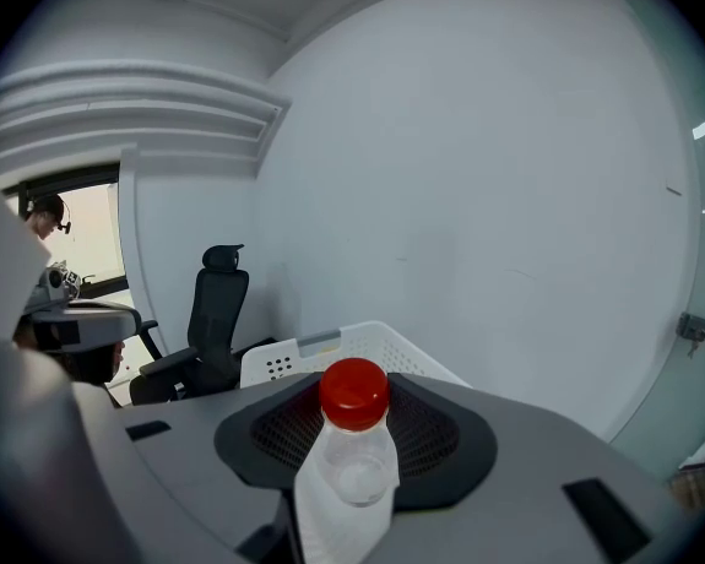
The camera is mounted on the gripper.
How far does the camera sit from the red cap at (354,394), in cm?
It's about 8.7 cm away.

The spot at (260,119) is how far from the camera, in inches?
About 40.6 in.

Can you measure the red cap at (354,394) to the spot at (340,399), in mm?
Just about 8 mm.

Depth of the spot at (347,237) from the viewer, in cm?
88.0 cm, roughly.

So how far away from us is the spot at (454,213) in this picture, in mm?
Somewhere near 568 mm.

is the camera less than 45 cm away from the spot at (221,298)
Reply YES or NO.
NO

